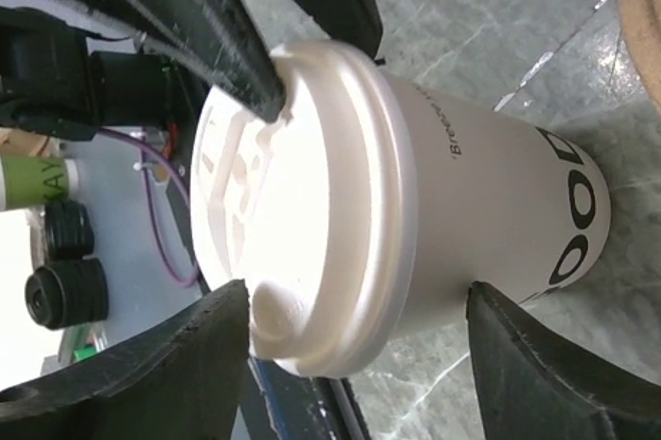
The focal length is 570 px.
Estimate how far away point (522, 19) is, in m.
0.224
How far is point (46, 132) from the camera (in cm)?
43.2
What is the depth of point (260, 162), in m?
0.143
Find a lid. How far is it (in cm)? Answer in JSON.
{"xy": [303, 201], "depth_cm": 12.8}
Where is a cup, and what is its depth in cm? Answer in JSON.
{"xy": [389, 194], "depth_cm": 12.0}
